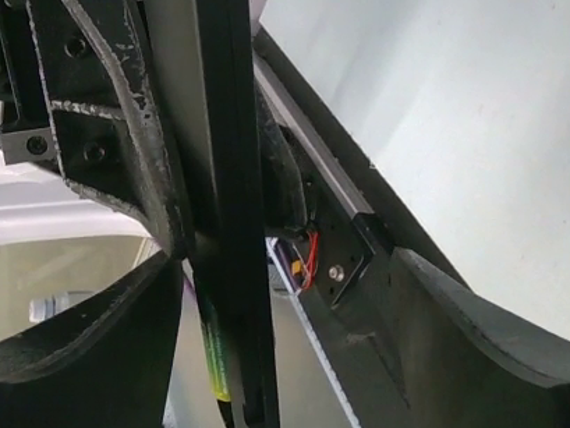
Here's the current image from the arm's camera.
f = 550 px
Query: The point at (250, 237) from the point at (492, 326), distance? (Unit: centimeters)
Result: I'd say 5 centimeters.
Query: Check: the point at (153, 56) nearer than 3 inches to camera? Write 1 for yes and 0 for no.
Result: 0
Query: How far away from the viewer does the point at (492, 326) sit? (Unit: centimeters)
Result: Around 9 centimeters.
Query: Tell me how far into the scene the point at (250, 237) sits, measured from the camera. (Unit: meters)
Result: I'd say 0.10 meters.
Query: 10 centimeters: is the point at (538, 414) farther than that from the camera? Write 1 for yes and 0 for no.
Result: 0
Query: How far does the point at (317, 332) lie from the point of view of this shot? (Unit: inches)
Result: Maybe 20 inches.
